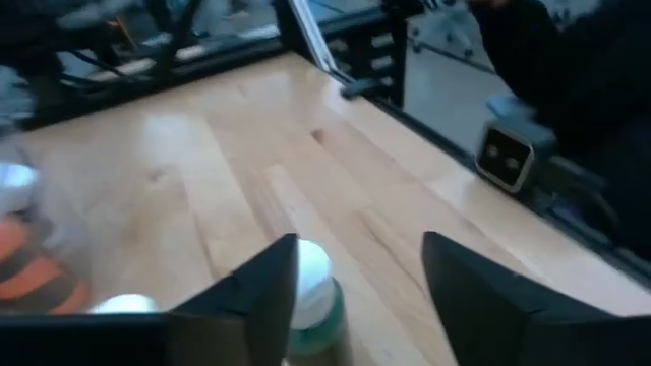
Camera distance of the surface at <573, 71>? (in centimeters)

Roughly 55.1 cm.

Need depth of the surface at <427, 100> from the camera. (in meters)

Roughly 2.017 m.

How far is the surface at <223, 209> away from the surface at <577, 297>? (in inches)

Roughly 10.5 in.

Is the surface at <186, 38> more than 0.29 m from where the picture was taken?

Yes.

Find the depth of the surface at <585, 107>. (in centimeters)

Roughly 54.1 cm.

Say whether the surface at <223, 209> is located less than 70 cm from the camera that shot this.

Yes.

